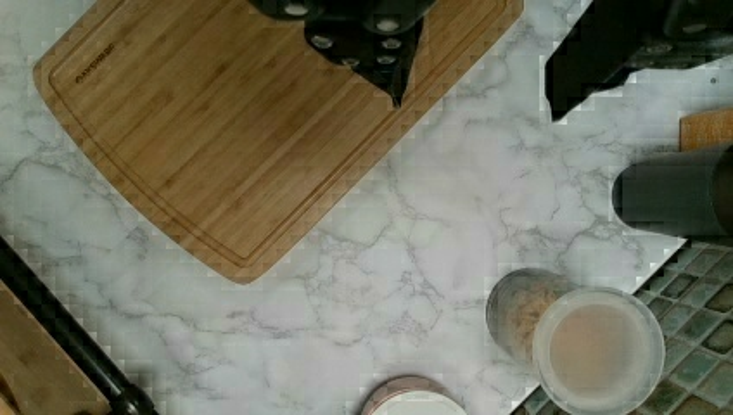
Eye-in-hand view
Give an estimate of the distance between the spot at (61,332) and pixel (206,68). Round it.
That's roughly 26 cm.
depth check: the spot at (61,332) vs pixel (398,236), which is farther
My answer is pixel (398,236).
the depth at pixel (389,272)? Round it.
Its depth is about 54 cm.
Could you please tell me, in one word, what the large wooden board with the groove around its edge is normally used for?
Cutting
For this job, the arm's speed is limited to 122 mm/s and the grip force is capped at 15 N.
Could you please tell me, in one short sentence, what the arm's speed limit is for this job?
The arm's speed limit is 122 mm/s.
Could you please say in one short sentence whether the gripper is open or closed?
The gripper is open, with its two black fingers apart.
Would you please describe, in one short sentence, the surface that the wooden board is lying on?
It is lying on a white surface with grey marble-like veins.
